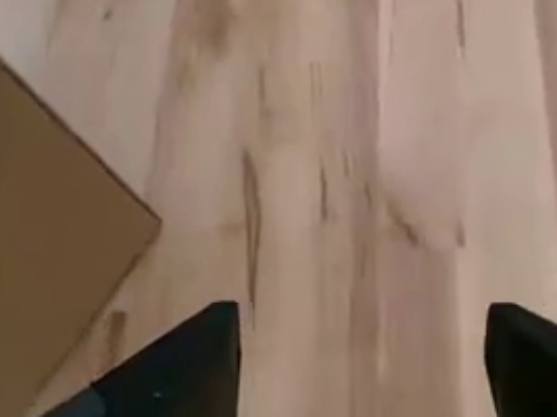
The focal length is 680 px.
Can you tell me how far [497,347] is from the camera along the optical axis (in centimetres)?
10.0

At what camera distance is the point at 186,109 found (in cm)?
42.9

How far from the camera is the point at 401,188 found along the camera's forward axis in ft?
1.227

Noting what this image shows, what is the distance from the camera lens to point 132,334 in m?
0.375

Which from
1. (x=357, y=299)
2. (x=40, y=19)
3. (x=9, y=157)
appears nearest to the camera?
(x=9, y=157)

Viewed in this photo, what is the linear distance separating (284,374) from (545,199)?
0.164 meters

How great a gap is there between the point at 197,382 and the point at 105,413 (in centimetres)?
1.3

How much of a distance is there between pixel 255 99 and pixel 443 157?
0.123 m

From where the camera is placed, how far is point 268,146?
407 mm

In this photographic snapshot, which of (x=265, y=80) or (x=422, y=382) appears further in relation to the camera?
(x=265, y=80)

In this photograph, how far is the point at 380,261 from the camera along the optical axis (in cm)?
35.8

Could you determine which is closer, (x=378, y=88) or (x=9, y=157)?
(x=9, y=157)

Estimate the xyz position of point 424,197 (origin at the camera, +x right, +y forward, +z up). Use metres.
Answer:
(0.080, 0.368, 0.006)

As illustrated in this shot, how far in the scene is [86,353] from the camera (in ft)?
1.230

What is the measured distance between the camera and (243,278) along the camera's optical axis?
373 mm

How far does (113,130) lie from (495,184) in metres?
0.233

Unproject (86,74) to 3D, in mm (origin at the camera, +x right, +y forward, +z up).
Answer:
(-126, 451, 88)

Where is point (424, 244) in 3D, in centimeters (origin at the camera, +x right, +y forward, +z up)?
(7.8, 35.6, -1.9)

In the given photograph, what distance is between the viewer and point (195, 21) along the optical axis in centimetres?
45.6

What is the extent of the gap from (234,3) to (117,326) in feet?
0.743

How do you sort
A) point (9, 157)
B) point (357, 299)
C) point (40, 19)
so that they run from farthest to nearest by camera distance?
point (40, 19) > point (357, 299) > point (9, 157)

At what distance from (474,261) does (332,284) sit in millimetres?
75
